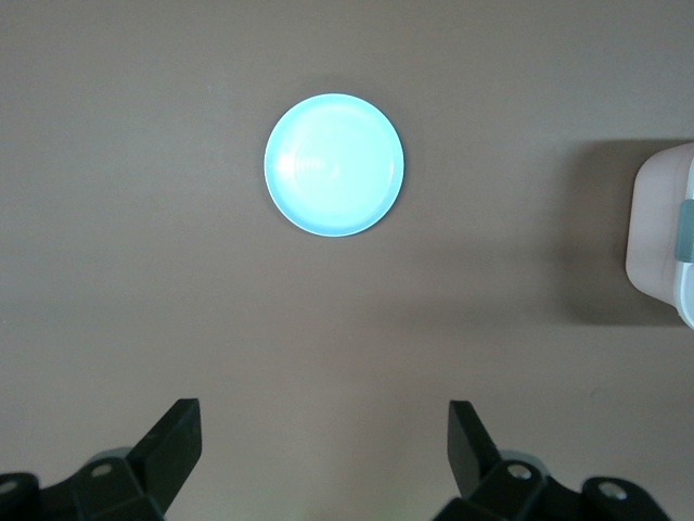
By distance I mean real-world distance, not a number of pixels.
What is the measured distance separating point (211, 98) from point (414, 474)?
0.625 meters

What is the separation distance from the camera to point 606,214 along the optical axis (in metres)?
0.578

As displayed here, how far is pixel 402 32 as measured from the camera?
1.796 ft

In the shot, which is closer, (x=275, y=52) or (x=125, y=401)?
(x=275, y=52)

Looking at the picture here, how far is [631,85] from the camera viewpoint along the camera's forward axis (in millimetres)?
551

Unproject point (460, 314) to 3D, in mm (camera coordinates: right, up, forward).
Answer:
(158, -71, 604)

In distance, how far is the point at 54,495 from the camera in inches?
4.05

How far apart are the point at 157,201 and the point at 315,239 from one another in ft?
0.747

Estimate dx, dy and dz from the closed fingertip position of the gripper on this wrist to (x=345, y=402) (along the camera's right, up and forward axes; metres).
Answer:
(0.003, -0.143, 0.465)

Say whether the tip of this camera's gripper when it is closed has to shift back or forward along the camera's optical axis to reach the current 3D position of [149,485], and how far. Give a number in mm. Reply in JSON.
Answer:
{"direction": "back", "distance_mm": 50}

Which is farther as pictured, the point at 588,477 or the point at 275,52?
the point at 588,477

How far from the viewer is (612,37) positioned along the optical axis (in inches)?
21.36

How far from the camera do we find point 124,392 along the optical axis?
0.635 metres

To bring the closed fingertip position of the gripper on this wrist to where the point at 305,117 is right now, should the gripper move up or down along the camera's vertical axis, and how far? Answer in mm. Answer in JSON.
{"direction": "up", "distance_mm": 259}

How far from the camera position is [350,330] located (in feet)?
2.007

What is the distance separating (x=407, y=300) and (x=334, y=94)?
296mm

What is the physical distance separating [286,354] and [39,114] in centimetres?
47.8

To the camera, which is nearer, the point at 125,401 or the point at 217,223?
the point at 217,223

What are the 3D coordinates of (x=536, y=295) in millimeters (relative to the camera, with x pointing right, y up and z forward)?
(265, -44, 598)

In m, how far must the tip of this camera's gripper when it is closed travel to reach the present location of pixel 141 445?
0.068

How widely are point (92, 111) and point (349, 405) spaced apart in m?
0.553

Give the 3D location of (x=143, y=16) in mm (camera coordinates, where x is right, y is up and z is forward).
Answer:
(-274, 329, 551)

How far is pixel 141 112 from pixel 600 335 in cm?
72.0

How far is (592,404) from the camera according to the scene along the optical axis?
0.622m

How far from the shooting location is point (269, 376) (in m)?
0.626
